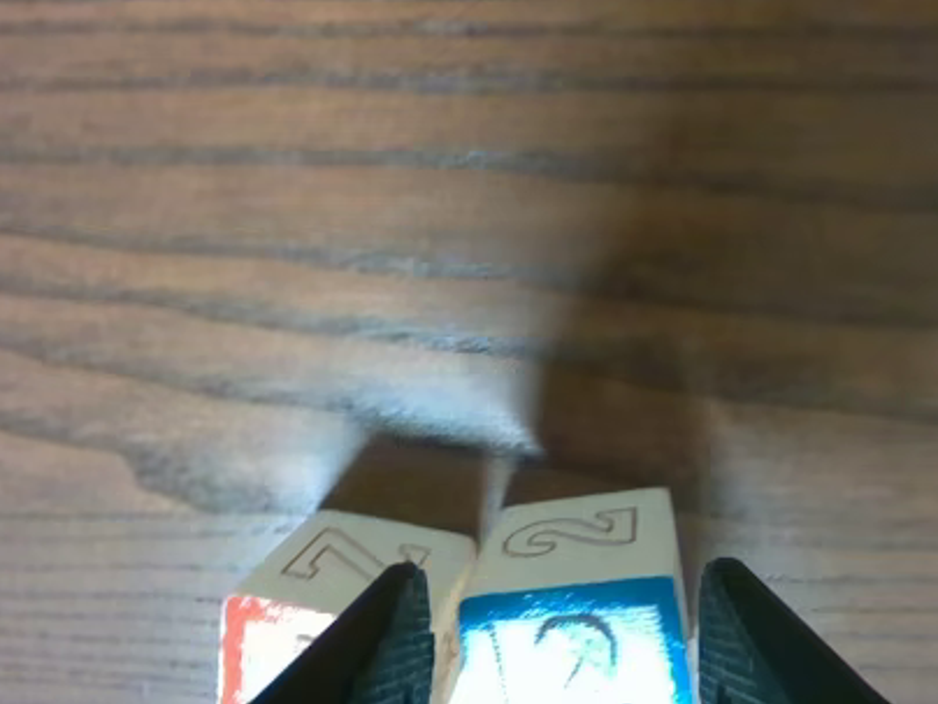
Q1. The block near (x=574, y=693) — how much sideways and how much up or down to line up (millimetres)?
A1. 3 millimeters to the right; 13 millimeters down

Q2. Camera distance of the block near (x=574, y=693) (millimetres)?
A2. about 100 millimeters

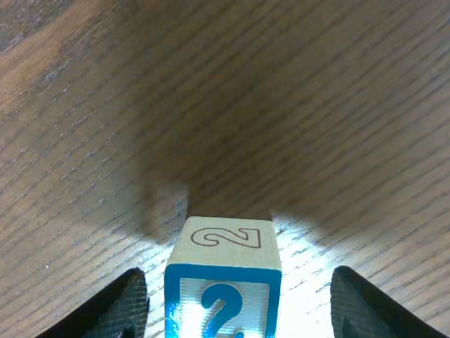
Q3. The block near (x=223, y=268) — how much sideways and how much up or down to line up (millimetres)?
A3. 2 millimeters to the left; 18 millimeters up

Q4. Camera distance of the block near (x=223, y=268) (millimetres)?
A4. about 77 millimeters

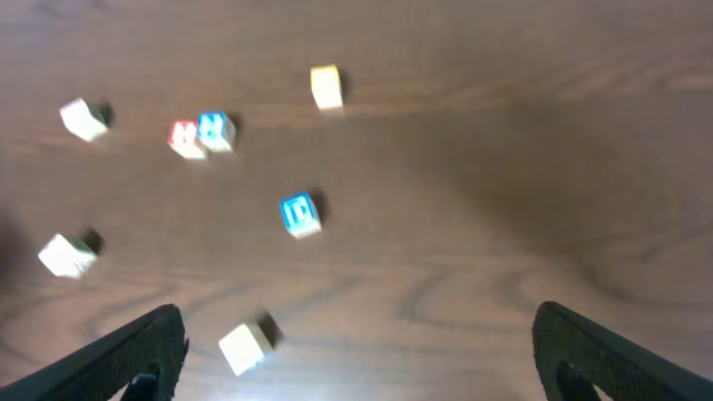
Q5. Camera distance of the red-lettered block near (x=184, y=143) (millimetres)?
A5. about 396 millimeters

